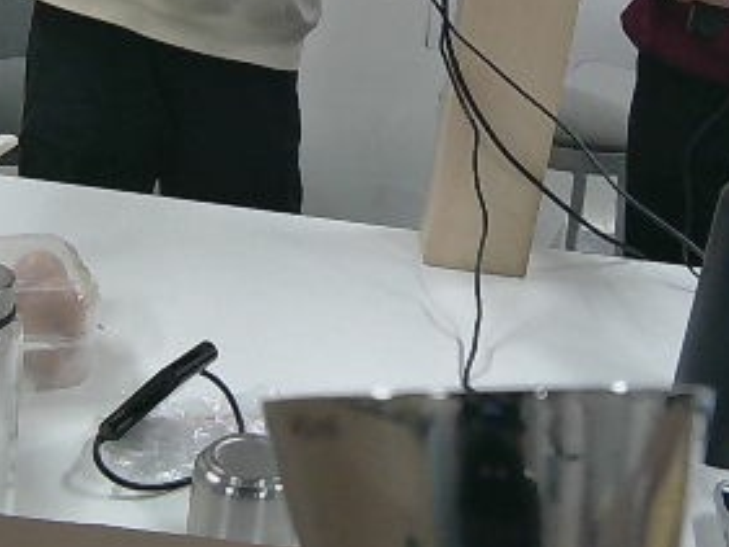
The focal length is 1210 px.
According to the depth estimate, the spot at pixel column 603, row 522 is 0.13m from the camera.
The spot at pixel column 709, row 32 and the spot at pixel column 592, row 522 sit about 1.24m from each other.
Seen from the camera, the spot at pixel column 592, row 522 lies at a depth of 0.12m.
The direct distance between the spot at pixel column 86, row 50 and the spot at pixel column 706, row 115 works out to 0.76m.
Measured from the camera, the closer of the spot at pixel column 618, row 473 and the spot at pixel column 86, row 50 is the spot at pixel column 618, row 473.
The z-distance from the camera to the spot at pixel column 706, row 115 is 1.43m.
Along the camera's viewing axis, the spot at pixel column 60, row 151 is 1.53m out.
